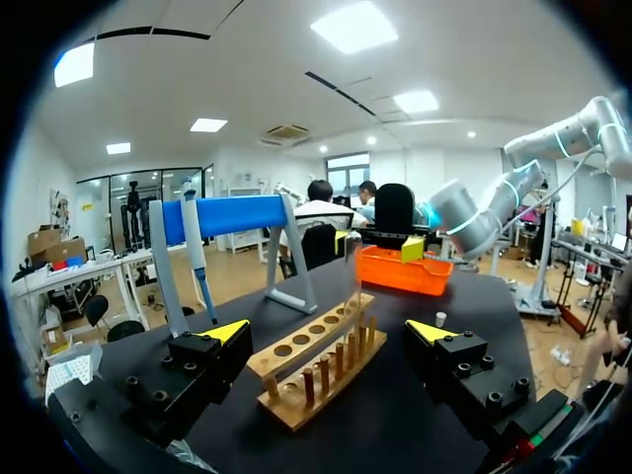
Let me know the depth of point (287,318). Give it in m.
0.446

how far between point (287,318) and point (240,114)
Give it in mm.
3583

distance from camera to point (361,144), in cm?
488.5

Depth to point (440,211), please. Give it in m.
0.432

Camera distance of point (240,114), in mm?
2762

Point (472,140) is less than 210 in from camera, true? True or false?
true

